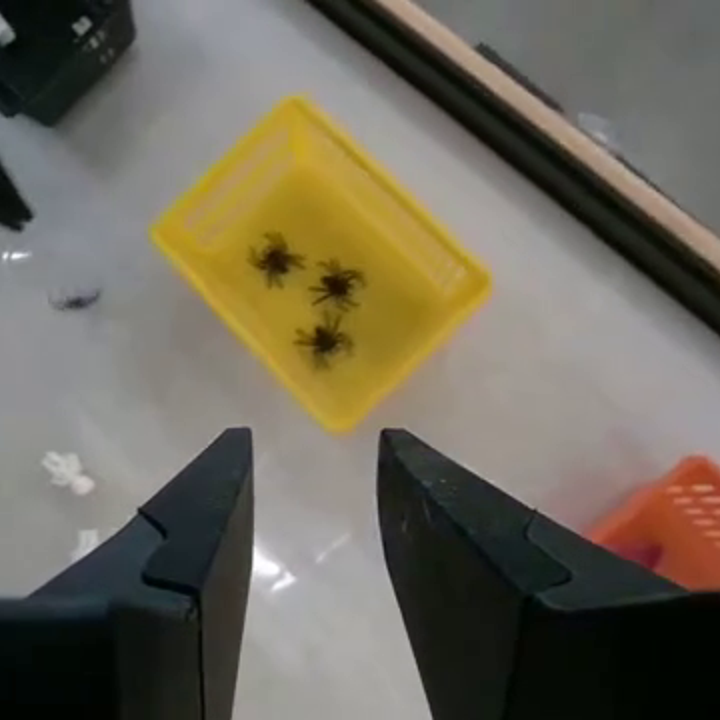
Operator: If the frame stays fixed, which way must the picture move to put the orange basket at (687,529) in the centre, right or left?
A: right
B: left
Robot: B
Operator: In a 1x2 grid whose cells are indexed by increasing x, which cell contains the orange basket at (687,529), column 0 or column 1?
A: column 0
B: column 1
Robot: B
